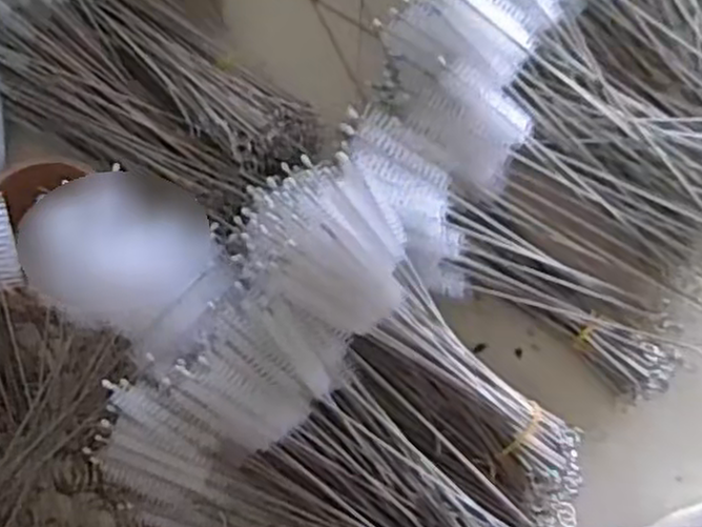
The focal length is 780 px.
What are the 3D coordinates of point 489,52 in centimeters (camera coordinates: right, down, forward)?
(6.4, -9.9, 37.8)

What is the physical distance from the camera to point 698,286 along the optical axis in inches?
17.31

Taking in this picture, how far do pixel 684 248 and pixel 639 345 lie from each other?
5.8 centimetres

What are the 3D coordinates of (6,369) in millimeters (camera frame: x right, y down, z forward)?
(-197, 61, 434)

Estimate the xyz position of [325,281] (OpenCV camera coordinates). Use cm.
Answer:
(-1.1, 0.8, 33.6)

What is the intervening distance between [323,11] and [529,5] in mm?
137

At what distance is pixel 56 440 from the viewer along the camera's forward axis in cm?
44.1

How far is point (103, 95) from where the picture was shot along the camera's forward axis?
441 millimetres

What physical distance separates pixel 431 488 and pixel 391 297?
0.11 metres

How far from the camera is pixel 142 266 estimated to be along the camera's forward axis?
38.4 centimetres

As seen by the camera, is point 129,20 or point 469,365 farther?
point 129,20

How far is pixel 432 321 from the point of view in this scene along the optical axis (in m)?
0.39

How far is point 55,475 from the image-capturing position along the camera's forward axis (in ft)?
1.44

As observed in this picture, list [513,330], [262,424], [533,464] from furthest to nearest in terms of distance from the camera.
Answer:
1. [513,330]
2. [533,464]
3. [262,424]

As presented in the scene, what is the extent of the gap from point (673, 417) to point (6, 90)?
422 millimetres

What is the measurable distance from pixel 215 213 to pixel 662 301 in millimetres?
249

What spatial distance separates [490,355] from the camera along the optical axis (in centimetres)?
45.5

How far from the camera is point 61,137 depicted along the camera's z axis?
0.44 m

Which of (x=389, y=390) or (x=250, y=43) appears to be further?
(x=250, y=43)

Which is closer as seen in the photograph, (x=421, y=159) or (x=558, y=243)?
(x=421, y=159)

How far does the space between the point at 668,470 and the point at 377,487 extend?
171 mm

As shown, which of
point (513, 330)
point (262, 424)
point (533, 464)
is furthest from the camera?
point (513, 330)

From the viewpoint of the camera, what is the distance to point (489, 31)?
14.87 inches
